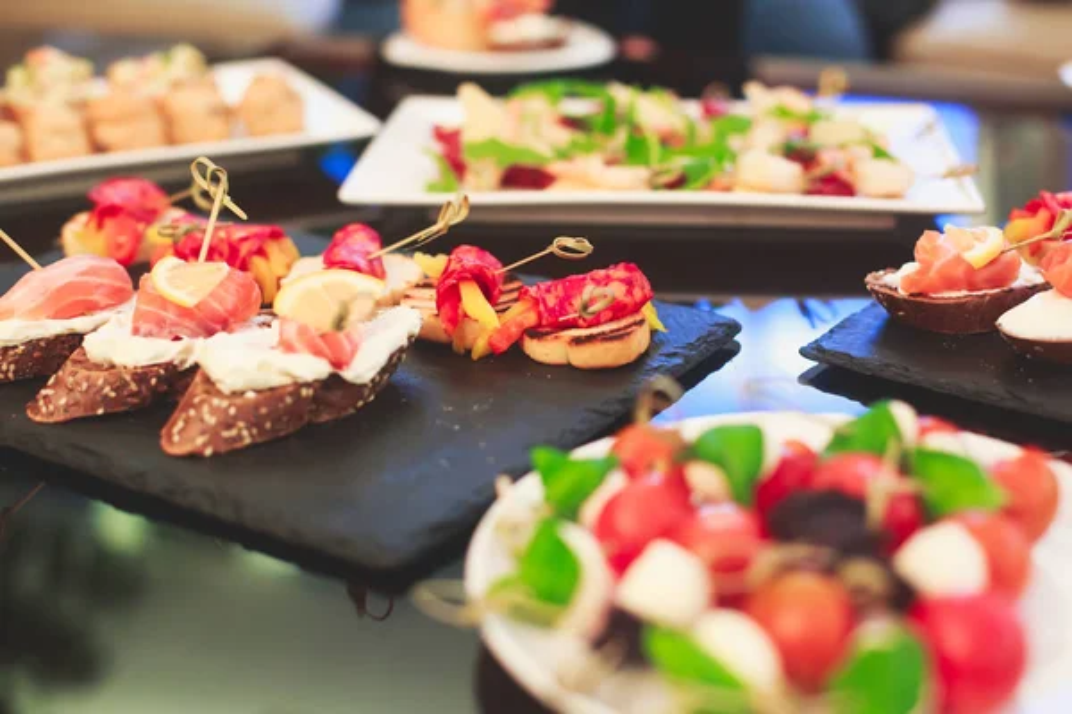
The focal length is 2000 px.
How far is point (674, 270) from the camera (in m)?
0.88
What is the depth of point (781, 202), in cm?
89.4
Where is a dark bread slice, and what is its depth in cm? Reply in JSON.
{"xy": [263, 411], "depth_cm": 66.1}
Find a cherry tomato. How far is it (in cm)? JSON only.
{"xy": [804, 623], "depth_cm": 50.1}
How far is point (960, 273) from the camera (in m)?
0.74
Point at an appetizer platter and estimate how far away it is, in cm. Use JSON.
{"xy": [661, 156], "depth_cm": 97.4}
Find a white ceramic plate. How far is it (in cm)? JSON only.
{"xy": [415, 172], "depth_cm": 100.4}
